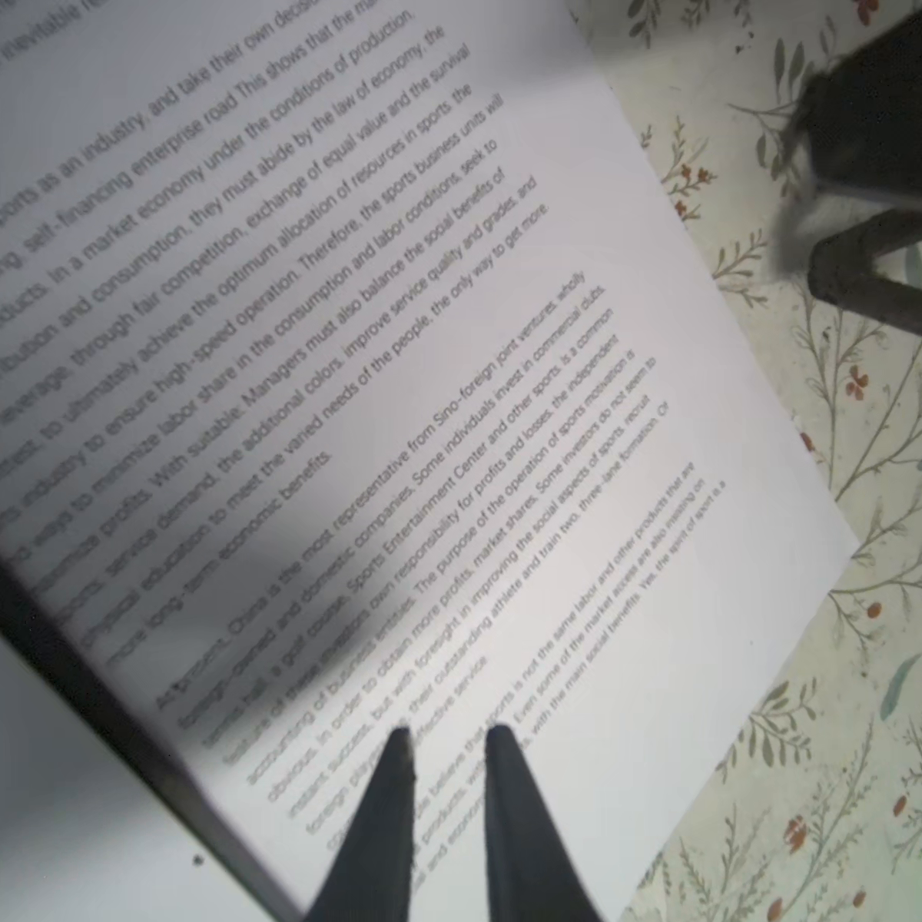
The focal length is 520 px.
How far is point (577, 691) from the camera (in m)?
0.15
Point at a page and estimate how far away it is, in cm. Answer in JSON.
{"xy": [260, 290], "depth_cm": 11.2}
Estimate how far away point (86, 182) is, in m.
0.10
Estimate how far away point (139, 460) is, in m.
0.10
